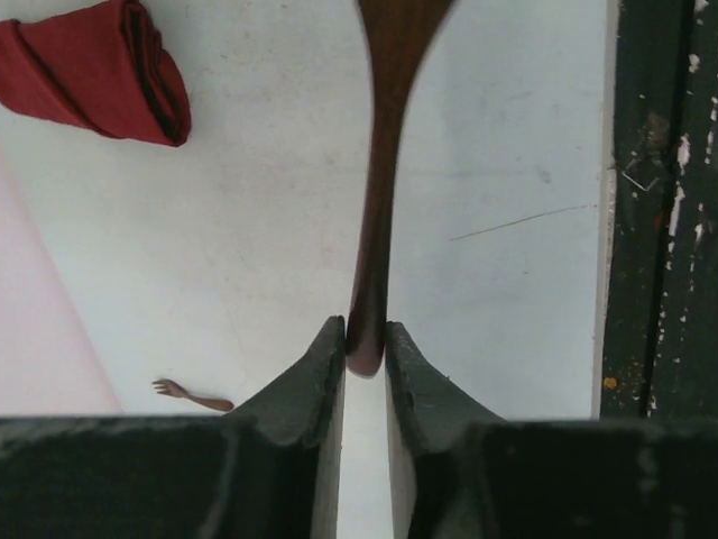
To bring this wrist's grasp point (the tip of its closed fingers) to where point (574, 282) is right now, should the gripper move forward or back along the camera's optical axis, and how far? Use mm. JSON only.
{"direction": "forward", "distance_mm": 74}

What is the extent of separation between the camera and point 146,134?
351 mm

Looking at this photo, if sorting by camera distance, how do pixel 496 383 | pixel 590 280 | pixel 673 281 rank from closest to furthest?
pixel 673 281, pixel 590 280, pixel 496 383

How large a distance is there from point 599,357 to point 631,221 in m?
0.073

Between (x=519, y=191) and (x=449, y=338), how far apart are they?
0.340ft

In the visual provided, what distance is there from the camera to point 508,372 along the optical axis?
0.270 meters

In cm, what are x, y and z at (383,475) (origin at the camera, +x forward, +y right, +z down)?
(39.7, 2.0, 17.1)

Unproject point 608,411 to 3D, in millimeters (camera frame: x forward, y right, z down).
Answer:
(242, 128, 73)

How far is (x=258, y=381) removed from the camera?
0.458 metres

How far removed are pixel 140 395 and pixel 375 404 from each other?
1.560 ft

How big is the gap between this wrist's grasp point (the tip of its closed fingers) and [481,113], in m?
0.123

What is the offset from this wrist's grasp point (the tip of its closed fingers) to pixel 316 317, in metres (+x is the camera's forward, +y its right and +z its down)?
(0.209, -0.034, 0.017)

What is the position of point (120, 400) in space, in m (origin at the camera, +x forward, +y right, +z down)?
(0.773, -0.378, 0.208)

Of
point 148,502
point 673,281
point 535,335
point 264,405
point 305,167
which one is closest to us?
point 148,502

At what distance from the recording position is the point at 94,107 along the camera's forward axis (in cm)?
37.1

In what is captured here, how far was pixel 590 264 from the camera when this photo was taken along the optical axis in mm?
215

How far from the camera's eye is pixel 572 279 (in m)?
0.223

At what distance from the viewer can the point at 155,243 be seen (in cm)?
46.7

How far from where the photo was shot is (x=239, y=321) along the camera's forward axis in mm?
431

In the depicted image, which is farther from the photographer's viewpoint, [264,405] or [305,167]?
[305,167]

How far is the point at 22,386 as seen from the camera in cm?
67.7

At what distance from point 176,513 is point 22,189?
0.738 m

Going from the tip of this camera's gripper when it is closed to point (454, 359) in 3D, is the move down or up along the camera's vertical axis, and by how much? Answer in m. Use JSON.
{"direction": "down", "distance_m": 0.037}

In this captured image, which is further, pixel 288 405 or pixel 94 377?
pixel 94 377

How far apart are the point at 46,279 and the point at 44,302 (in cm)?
3.3

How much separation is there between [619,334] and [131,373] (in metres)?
0.648
